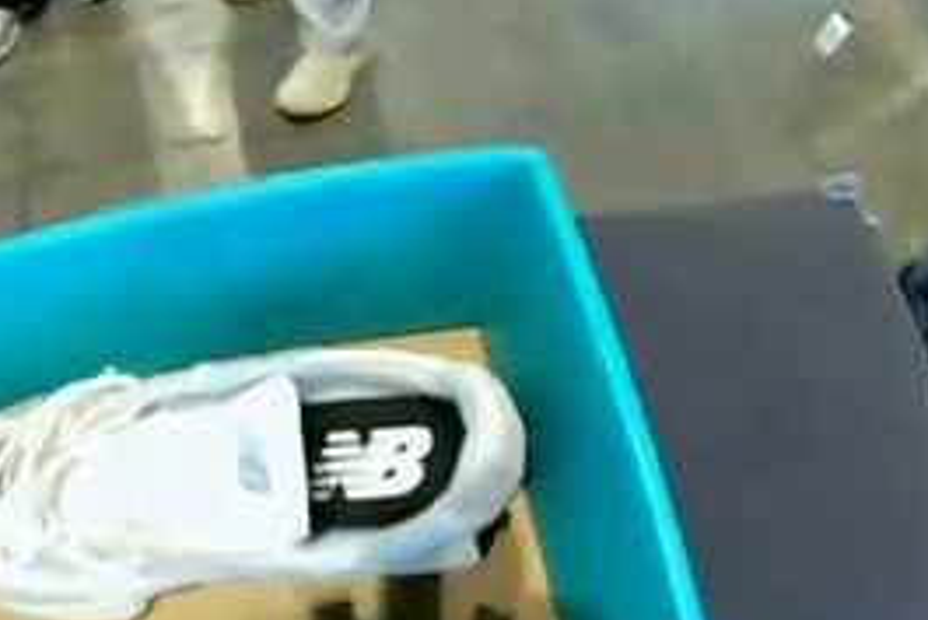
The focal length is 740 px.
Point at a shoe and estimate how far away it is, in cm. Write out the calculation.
Location: (117, 492)
Opposite edges: (195, 369), (229, 580)
Apparent span = sqrt((229 - 195)**2 + (580 - 369)**2) = 214 px
Real span ~ 8.0 cm
Distance from the camera = focal length * real span / apparent span = 740 * 8.0 / 214 = 27.7 cm
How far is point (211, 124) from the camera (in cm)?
131.2
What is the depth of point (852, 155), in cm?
151.8
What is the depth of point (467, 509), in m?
0.268
